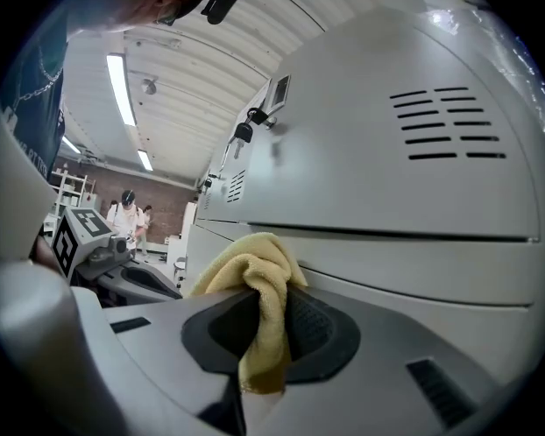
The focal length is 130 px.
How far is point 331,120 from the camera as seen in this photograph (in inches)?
3.78

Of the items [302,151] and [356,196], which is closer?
[356,196]

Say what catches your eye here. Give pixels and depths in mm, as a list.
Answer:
- cloth [255,284]: 92 mm

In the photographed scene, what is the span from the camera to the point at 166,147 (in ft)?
7.982

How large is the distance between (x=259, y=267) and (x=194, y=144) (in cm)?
326.8

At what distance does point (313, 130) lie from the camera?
0.110m

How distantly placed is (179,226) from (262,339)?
5249 mm

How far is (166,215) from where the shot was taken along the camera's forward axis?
3.896m

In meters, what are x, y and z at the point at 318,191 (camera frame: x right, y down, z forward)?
(0.035, -0.020, 0.097)

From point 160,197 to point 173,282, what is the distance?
3.109 meters

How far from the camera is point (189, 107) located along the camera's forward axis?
140.4 centimetres

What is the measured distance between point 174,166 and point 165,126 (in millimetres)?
2056

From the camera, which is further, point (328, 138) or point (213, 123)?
point (213, 123)

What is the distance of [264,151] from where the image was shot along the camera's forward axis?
6.69 inches

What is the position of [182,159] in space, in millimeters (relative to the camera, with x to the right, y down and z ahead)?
(-2434, -1580, 3031)

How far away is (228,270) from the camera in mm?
96

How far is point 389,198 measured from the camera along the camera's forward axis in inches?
2.35

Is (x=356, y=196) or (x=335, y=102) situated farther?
(x=335, y=102)
